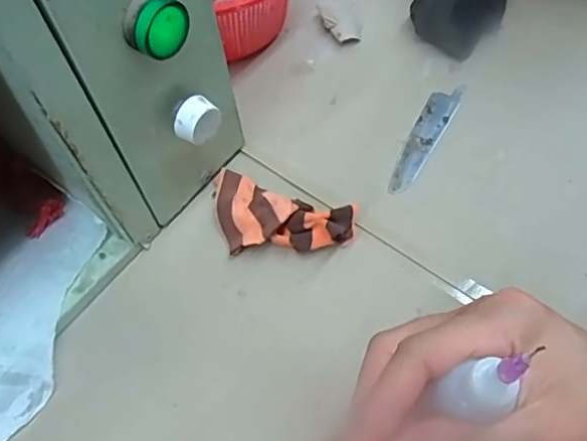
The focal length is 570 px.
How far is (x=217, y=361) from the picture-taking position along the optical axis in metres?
0.334

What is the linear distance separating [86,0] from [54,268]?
0.565 feet

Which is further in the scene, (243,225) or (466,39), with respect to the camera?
(466,39)

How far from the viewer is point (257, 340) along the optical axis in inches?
13.34

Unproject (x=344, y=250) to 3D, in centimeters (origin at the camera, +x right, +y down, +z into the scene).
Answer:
(3.1, 1.8, 35.4)

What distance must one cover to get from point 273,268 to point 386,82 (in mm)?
169

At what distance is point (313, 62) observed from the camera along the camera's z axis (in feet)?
1.456

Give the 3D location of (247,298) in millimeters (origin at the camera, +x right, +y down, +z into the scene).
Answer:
(-28, 47, 348)

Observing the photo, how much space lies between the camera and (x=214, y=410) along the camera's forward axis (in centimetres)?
32.1

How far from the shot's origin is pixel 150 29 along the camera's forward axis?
0.257 meters

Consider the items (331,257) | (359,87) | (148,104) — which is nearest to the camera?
(148,104)

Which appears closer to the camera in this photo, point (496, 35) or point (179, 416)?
point (179, 416)

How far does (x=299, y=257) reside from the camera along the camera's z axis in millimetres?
354

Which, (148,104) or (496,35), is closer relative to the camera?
(148,104)

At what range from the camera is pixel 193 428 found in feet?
1.032

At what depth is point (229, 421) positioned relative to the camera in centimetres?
31.8

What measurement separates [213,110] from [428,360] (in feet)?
0.592

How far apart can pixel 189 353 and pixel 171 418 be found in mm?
37

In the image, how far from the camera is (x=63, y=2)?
22.8cm

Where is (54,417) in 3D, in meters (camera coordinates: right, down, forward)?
(-0.132, 0.108, 0.314)

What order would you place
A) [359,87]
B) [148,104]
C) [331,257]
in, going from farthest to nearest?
1. [359,87]
2. [331,257]
3. [148,104]

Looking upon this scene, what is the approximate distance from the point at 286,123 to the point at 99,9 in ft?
0.643
